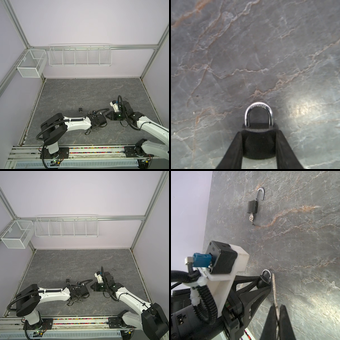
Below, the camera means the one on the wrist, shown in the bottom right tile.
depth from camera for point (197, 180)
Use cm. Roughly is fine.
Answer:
Estimated at 61 centimetres.
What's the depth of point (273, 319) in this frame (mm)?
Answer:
76 millimetres or so.
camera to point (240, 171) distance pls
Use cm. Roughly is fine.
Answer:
36 centimetres.
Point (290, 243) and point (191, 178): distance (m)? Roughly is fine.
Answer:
Around 0.65 metres.
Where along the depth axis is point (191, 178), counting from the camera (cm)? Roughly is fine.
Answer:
Approximately 60 centimetres.
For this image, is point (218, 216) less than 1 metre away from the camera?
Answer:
Yes
